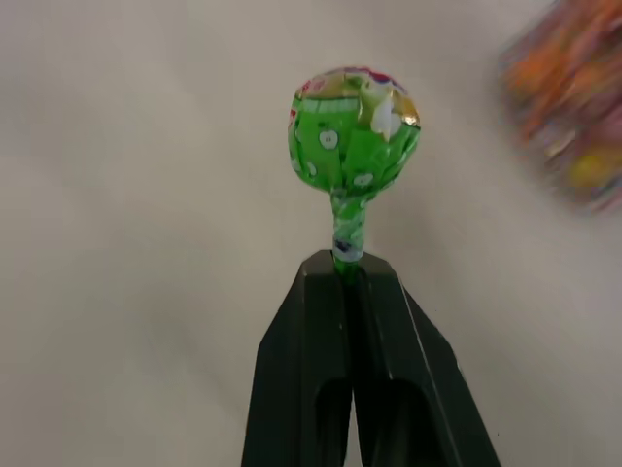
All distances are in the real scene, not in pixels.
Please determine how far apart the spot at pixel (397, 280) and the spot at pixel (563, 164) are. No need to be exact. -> Looks like 0.19m.
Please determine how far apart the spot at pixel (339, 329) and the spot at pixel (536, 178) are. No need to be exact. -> Looks like 0.18m.
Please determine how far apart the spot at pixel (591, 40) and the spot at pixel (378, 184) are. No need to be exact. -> Looks like 0.19m.
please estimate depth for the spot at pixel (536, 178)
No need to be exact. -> Roughly 0.20m from the viewpoint.
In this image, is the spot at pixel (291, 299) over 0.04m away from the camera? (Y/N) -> Y
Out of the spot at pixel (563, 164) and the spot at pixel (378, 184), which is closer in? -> Pretty sure it's the spot at pixel (378, 184).
